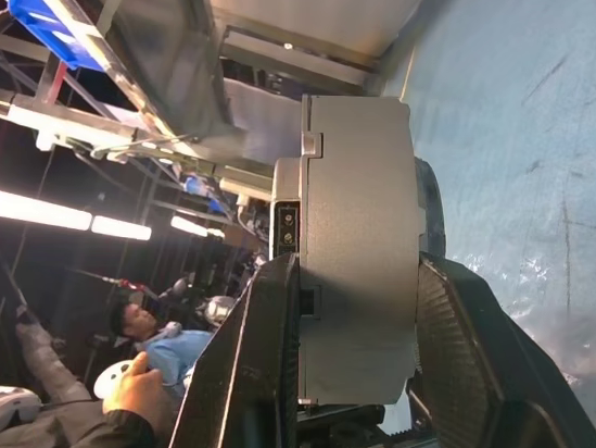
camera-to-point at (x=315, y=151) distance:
4 in
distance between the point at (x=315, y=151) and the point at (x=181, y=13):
31 in
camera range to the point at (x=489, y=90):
14 in
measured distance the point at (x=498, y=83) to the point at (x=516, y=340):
13 in
